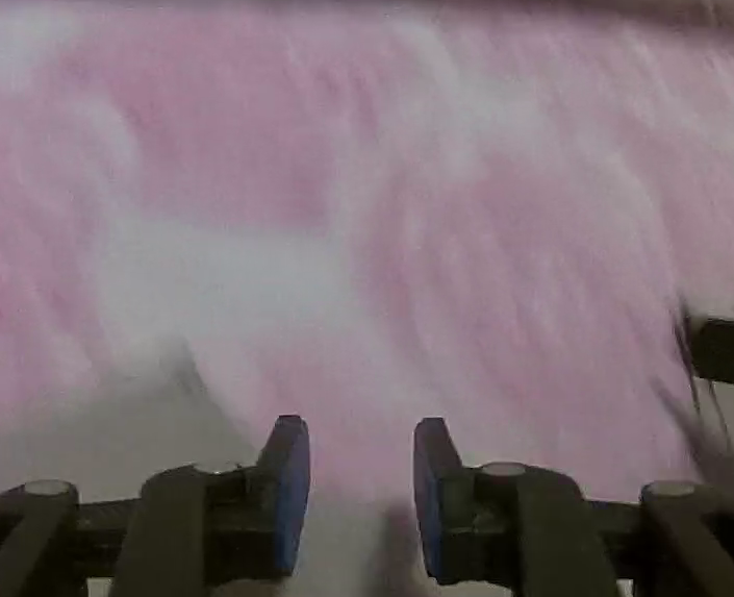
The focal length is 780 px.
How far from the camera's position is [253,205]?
22.5 centimetres

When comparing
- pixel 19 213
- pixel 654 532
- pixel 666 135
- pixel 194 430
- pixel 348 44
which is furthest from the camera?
pixel 666 135

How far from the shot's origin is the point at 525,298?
23.3 centimetres

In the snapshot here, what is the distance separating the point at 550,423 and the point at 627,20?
0.27 meters

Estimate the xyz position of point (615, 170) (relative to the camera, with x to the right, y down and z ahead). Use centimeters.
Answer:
(9.8, -4.9, 29.2)

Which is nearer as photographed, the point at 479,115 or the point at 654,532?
the point at 654,532

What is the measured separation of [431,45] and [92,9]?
0.14 m

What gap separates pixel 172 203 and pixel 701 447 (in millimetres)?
171

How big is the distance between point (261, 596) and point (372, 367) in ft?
0.22

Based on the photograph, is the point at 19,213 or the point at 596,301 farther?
the point at 596,301

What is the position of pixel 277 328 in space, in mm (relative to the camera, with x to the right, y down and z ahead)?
(-23, 8, 200)

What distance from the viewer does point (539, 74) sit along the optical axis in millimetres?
319

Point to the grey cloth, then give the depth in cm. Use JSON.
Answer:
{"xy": [143, 419], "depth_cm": 17.4}

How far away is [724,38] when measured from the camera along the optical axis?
0.42 meters

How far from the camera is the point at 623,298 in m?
0.25

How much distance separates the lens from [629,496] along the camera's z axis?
0.20 m

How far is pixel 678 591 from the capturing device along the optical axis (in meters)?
0.08

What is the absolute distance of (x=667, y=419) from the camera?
218 millimetres
